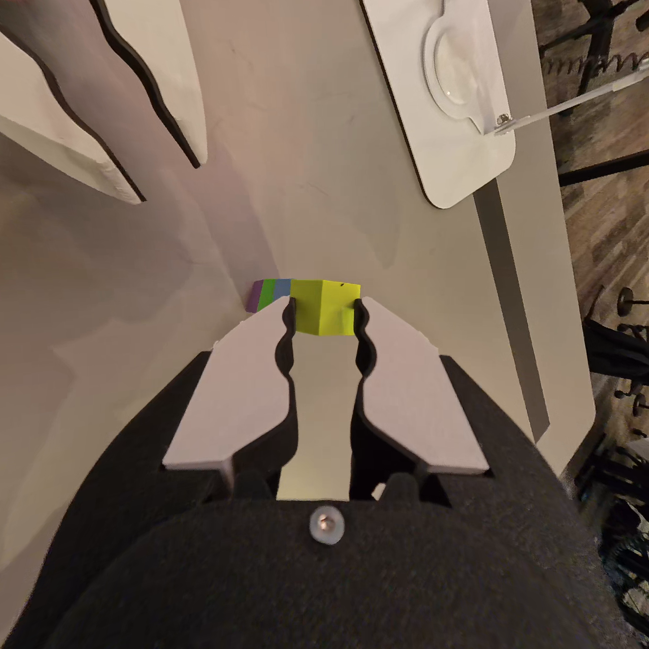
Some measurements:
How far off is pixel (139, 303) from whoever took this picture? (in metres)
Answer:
0.185 metres
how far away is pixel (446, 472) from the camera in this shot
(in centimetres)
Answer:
6.2 centimetres
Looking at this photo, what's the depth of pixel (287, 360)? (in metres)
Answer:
0.105 metres
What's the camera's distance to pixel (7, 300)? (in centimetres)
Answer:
15.6 centimetres
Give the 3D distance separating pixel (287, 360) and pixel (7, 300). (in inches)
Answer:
6.6 inches
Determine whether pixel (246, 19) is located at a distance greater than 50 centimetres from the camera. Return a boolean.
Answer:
false
